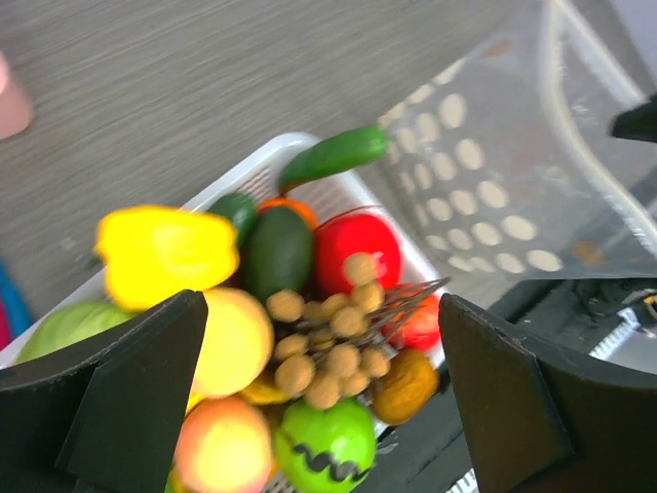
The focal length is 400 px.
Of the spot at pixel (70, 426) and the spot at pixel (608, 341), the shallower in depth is the spot at pixel (70, 426).
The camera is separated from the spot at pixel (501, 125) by 32 cm.
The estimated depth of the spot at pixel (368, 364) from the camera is 30 cm.
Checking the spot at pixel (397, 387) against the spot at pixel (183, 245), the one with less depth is the spot at pixel (183, 245).
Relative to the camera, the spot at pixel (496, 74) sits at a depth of 31 cm.
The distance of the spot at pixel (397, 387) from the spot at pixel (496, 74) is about 26 cm.
